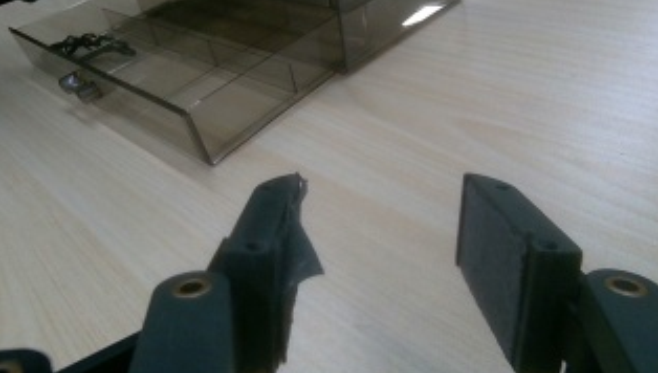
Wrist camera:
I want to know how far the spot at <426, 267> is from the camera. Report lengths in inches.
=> 6.1 inches or so.
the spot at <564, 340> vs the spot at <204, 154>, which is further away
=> I'd go with the spot at <204, 154>.
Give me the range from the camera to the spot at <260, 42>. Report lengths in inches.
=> 11.9 inches from the camera.
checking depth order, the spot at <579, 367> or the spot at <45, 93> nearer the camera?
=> I'd say the spot at <579, 367>.
